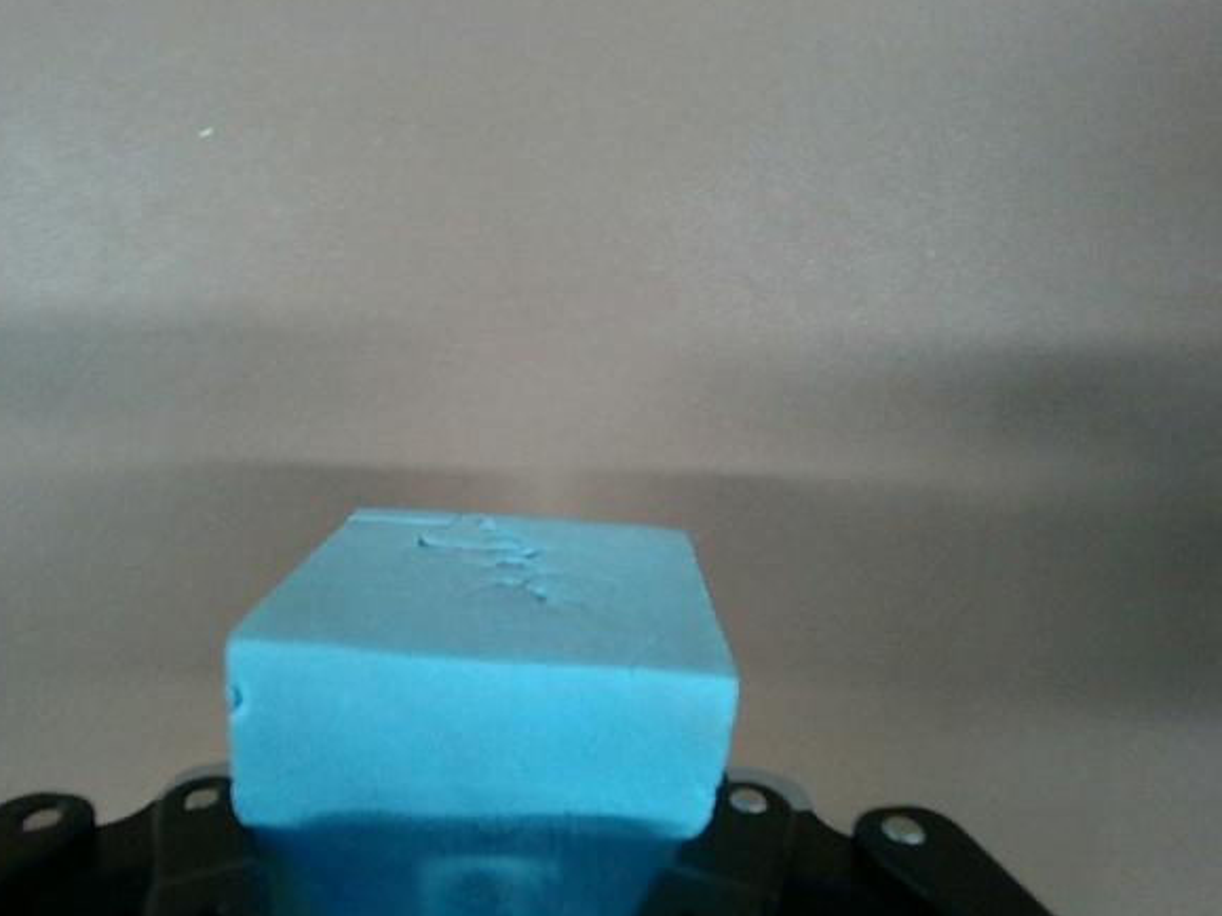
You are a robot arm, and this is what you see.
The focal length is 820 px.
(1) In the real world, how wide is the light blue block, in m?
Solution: 0.062
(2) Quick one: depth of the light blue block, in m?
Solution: 0.098
